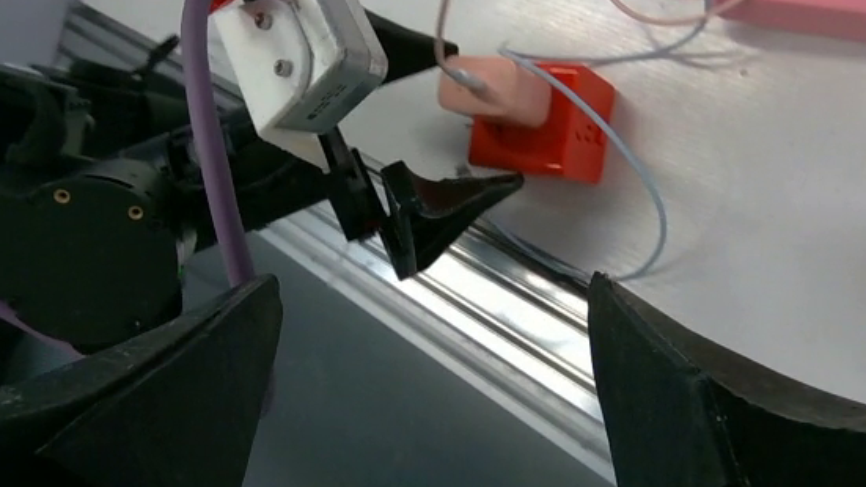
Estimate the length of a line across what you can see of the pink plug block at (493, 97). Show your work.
Physical span: about 2.9 cm
Endpoints: (488, 119), (504, 58)
Apparent span = sqrt((504 - 488)^2 + (119 - 58)^2) = 63 px
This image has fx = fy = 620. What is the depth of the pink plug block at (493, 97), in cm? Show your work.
Depth = focal length * physical span / apparent span = 620 * 2.9 / 63 = 28.5 cm
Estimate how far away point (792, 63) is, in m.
0.31
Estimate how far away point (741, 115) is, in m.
0.33
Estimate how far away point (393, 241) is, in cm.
29.3
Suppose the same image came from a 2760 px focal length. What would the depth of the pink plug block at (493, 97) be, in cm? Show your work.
Depth = focal length * physical span / apparent span = 2760 * 2.9 / 63 = 127.0 cm
